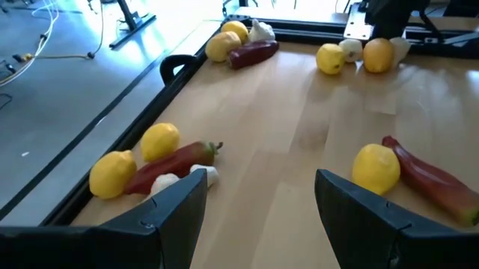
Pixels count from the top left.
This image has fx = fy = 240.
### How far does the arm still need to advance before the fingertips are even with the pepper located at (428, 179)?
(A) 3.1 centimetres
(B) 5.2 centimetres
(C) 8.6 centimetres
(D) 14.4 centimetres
(D)

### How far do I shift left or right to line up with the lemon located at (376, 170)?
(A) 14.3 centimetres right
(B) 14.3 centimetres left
(A)

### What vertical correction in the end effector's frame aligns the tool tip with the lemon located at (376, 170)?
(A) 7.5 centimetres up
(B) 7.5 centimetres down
(B)

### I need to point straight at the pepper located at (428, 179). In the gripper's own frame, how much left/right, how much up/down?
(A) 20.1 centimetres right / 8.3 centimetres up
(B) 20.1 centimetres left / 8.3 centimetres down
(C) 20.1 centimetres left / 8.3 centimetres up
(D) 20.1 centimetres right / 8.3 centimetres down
(D)

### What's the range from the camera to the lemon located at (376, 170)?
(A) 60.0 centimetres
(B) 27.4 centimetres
(B)

